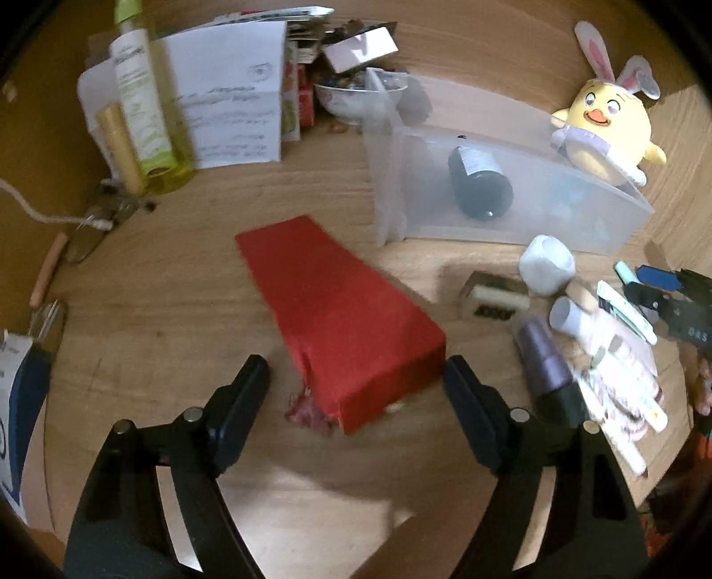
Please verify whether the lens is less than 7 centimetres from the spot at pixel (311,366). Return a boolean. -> False
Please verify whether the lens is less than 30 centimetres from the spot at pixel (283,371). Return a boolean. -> True
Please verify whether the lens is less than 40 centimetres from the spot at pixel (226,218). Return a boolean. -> True
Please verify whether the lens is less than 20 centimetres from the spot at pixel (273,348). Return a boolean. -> True
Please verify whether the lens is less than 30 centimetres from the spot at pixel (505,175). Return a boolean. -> True
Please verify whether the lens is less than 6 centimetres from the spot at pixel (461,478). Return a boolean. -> False
